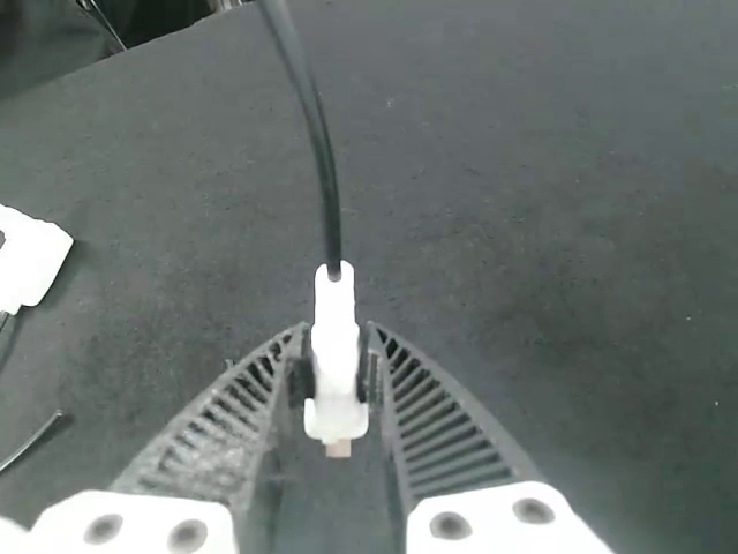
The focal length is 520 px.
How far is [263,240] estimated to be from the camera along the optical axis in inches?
11.79

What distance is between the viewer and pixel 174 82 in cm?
37.7

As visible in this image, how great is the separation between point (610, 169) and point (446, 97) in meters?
0.105

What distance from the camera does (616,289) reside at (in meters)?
0.250

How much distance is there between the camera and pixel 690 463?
0.692ft

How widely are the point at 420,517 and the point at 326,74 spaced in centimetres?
32.5

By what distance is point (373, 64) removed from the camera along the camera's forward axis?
0.349 metres

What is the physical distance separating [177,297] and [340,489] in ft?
0.455

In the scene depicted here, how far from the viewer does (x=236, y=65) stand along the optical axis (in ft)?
1.226

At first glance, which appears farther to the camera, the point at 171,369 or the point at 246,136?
the point at 246,136

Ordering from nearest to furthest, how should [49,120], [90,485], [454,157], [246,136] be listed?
[90,485] < [454,157] < [246,136] < [49,120]

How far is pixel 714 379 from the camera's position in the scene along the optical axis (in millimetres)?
224

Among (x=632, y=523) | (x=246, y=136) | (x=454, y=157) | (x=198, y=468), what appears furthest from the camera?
(x=246, y=136)

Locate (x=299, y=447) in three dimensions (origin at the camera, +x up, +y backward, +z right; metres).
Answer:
(-0.082, -0.242, -0.029)

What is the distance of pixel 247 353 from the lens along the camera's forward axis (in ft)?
0.881

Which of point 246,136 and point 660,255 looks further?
point 246,136

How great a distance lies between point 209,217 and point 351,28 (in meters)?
0.171

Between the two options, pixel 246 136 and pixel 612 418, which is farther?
pixel 246 136

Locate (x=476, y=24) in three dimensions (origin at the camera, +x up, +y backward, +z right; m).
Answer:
(0.162, -0.348, 0.076)

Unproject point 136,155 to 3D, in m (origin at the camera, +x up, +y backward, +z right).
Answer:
(0.076, -0.350, -0.150)

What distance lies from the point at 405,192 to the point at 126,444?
195 mm

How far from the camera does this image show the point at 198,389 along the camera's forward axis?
0.264 metres

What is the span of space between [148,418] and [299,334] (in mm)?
174
